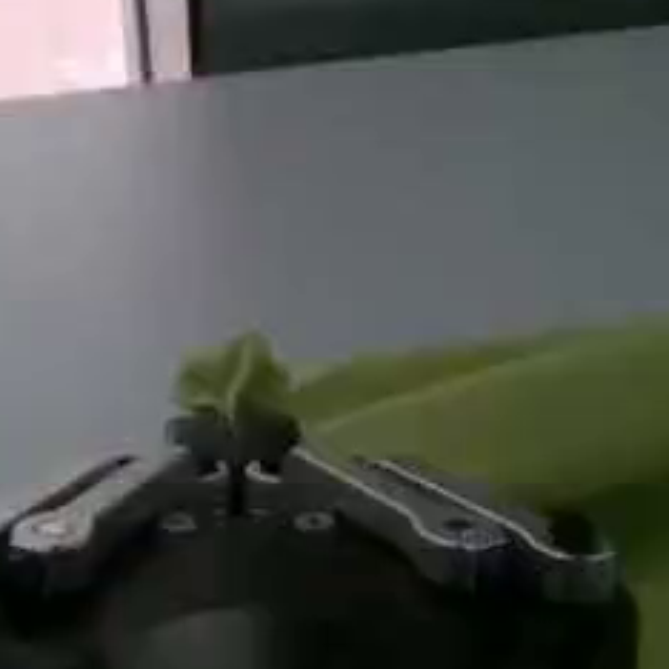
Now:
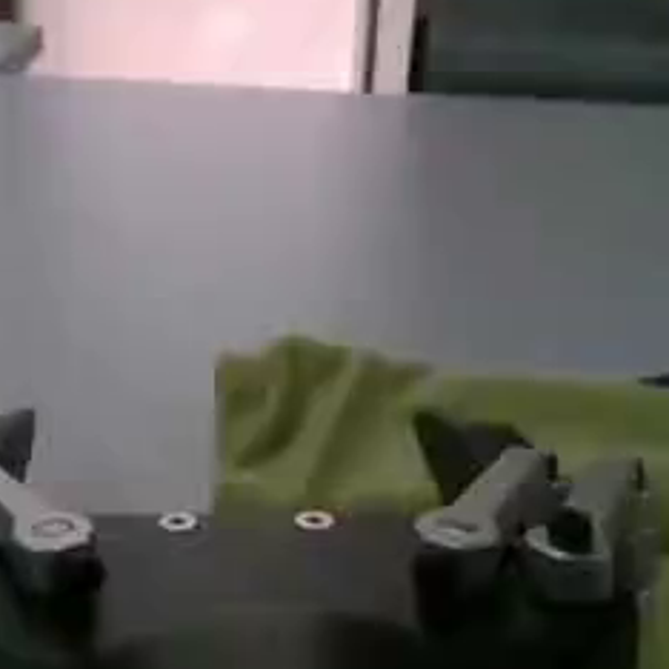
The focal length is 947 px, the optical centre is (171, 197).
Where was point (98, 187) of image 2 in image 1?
out of view
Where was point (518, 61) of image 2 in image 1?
out of view
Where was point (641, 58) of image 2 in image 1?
out of view
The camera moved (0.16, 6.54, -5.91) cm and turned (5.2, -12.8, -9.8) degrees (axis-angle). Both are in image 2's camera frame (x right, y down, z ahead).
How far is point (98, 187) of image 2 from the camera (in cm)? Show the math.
Match in image 1: out of view, so can't triangulate
Depth by eye ≈ 45.2 cm
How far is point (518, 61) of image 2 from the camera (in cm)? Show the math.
Match in image 1: out of view, so can't triangulate
Depth by eye ≈ 111.6 cm
